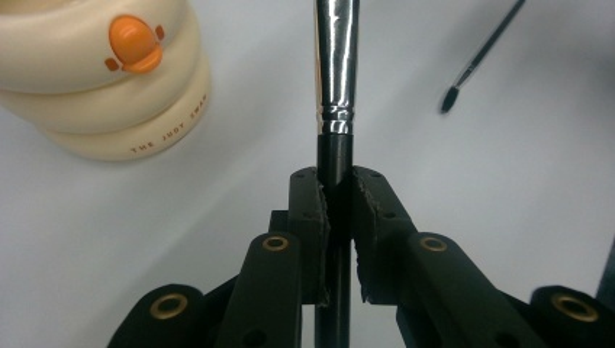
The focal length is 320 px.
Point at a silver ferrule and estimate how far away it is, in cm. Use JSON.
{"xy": [334, 86], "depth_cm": 8.7}
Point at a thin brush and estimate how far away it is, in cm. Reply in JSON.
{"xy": [453, 90], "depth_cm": 23.8}
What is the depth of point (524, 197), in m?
0.22
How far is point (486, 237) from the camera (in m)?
0.21
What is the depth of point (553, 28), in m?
0.29
